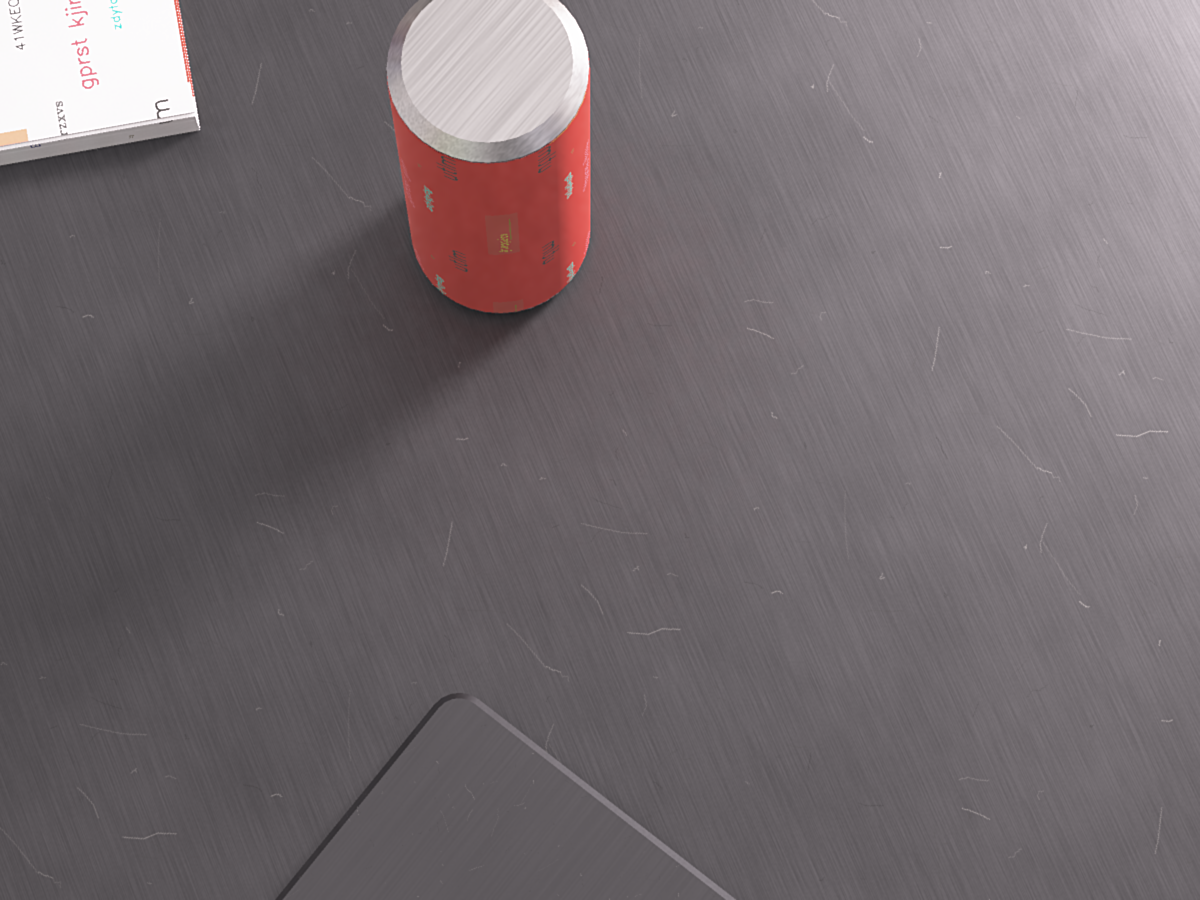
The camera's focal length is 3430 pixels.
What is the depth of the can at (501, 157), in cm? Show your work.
Physical span ≈ 5.2 cm
Opposite edges: (399, 157), (589, 157)
Span in the image = 589 − 399 = 190 px
Distance = focal length × physical span / span in the image = 3430 × 5.2 / 190 = 93.9 cm
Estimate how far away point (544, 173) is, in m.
0.91
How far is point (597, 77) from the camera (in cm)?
103.8
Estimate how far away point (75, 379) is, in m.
1.01
